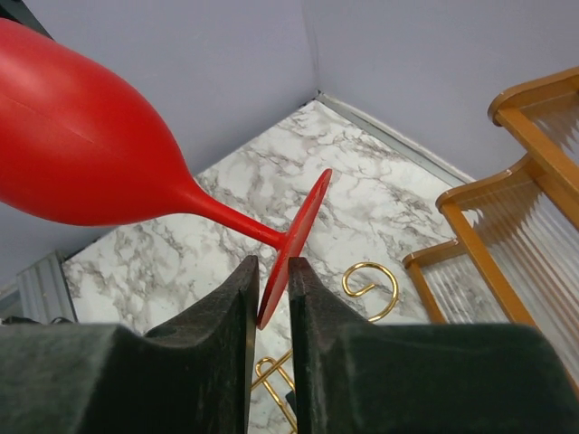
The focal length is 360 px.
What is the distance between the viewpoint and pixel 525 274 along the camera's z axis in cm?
52.0

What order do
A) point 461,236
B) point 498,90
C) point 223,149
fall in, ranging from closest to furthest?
point 461,236, point 498,90, point 223,149

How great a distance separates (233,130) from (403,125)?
0.402m

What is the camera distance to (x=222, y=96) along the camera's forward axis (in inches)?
31.76

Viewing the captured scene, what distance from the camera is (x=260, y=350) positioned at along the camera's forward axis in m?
0.560

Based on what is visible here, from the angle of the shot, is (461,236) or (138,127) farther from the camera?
(461,236)

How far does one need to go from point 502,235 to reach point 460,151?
0.674ft

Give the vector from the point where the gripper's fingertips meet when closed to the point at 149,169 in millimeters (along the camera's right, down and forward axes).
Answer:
(-53, -39, 1)

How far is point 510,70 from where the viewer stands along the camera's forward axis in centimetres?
48.6

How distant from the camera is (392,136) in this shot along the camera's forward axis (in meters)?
0.773

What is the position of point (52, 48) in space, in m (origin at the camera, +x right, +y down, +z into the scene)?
(-0.100, -0.072, 0.148)

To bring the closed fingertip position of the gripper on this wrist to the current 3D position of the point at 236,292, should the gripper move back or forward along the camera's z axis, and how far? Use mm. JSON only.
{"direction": "back", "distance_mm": 49}

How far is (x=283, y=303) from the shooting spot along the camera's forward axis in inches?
23.54

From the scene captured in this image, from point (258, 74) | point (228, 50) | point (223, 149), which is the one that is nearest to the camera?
point (228, 50)

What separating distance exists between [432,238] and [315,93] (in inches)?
21.08

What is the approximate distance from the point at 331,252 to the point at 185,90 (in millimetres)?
457

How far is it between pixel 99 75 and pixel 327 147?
670mm

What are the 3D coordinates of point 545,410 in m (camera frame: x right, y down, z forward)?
(0.022, 0.016, 0.030)

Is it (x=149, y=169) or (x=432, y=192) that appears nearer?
(x=149, y=169)

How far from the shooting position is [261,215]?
720 mm

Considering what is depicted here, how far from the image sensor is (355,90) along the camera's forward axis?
0.824 metres

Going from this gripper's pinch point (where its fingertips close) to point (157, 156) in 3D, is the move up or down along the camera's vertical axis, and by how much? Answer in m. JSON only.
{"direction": "up", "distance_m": 0.045}

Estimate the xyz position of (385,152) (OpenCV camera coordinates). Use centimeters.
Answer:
(19.9, -14.0, 75.0)

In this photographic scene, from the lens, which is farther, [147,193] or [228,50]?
[228,50]

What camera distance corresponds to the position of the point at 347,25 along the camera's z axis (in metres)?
0.712

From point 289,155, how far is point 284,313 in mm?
368

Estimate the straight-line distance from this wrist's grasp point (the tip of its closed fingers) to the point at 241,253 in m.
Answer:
0.537
